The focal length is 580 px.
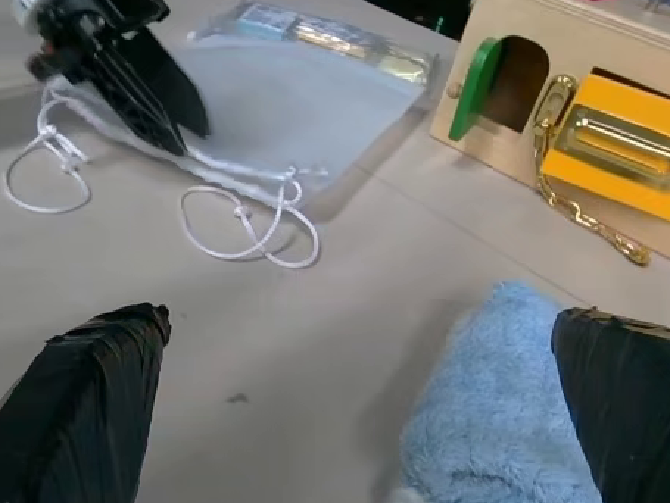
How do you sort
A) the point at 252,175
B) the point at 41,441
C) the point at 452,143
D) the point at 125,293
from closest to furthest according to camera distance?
the point at 41,441 < the point at 125,293 < the point at 252,175 < the point at 452,143

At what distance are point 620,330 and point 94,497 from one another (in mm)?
74

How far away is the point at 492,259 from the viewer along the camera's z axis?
36.1 centimetres

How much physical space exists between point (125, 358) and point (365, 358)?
0.195 metres

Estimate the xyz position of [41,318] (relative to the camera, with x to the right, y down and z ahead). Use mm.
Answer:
(-124, 28, 238)

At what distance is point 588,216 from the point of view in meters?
0.422

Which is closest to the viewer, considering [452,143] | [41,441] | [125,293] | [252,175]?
[41,441]

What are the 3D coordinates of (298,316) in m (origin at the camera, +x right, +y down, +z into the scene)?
(-0.018, 0.032, 0.277)

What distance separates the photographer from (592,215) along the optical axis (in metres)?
0.426

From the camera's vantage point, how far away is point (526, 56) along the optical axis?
1.363 feet

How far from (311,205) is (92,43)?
0.152m

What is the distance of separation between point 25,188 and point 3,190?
0.011 meters

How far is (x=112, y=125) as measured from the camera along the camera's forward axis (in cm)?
35.7

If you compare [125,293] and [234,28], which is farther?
[234,28]

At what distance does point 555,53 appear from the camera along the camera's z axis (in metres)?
0.402

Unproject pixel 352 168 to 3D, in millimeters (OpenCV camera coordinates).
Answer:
(12, -58, 414)

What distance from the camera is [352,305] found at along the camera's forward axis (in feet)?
0.964

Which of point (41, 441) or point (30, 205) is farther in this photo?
point (30, 205)

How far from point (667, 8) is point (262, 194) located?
0.329 meters

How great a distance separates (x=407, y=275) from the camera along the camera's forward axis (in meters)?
0.326

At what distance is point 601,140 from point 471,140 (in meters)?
0.101

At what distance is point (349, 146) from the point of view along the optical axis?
1.447 ft
